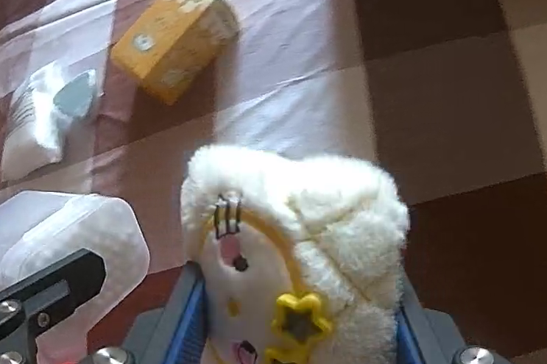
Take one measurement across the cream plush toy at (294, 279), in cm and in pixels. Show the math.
Actual span ≈ 4.5 cm
Edges: (200, 270), (401, 291)
Span in the image = √((401 − 200)² + (291 − 270)²) = 202 px
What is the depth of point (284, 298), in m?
0.09
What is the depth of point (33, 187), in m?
0.33
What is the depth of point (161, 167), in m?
0.31
